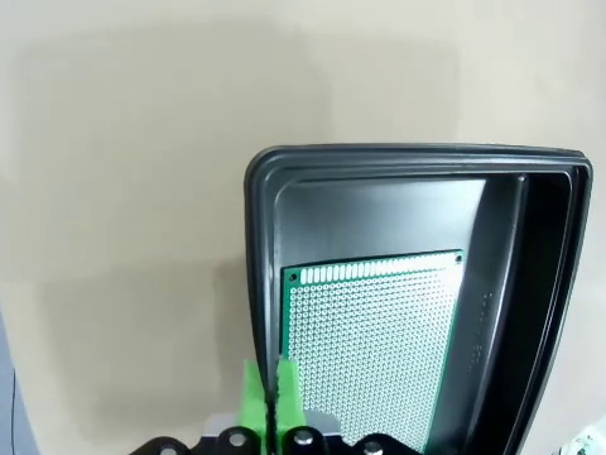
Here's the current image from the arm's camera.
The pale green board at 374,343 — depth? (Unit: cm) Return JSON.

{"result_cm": 16.4}

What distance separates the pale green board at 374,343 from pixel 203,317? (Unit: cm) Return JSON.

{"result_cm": 8.8}

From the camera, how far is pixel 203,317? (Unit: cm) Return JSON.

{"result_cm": 21.2}

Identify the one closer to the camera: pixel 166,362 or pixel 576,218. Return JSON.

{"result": "pixel 576,218"}

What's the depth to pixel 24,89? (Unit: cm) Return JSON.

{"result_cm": 15.3}

